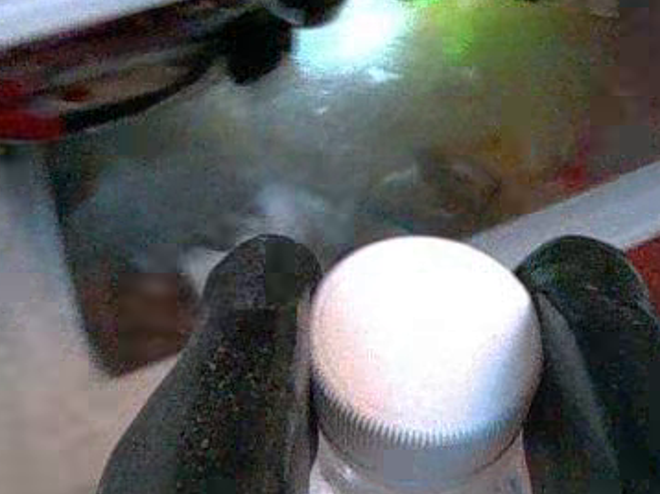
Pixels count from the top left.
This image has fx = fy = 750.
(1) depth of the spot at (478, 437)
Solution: about 7.8 centimeters
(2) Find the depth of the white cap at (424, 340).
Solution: about 8.3 centimeters
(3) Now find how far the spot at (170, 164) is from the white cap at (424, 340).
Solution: about 36.6 centimeters
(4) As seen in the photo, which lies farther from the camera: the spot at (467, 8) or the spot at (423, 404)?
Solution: the spot at (467, 8)
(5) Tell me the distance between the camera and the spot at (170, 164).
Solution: about 43.0 centimeters
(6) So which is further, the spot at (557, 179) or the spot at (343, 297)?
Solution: the spot at (557, 179)
